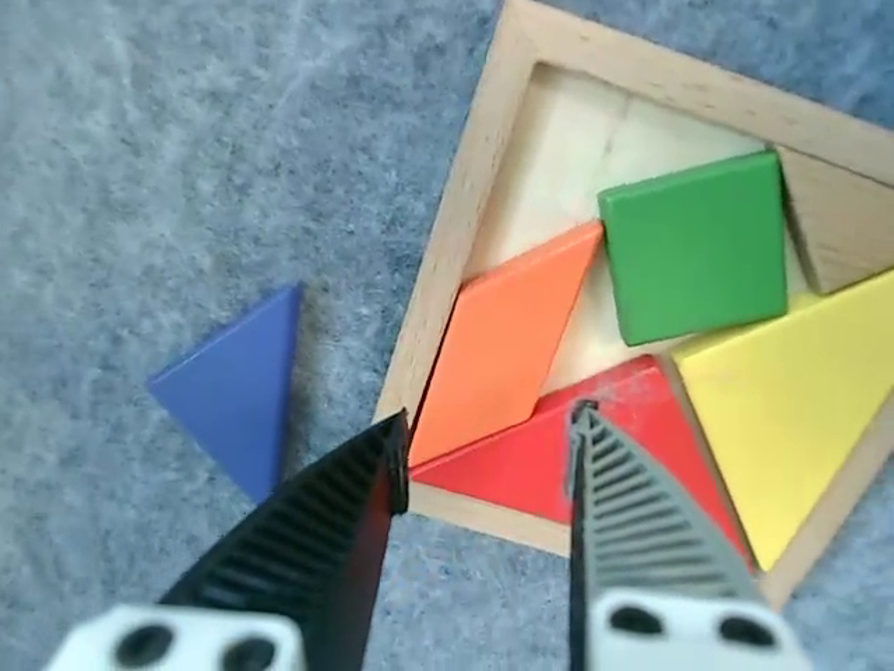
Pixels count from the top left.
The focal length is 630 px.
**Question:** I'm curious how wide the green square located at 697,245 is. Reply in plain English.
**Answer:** The green square located at 697,245: about 1.4 in.

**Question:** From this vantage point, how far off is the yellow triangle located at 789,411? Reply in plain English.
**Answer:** 5.8 in or so.

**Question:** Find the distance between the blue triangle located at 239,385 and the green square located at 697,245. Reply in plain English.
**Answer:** Around 4.3 in, point to point.

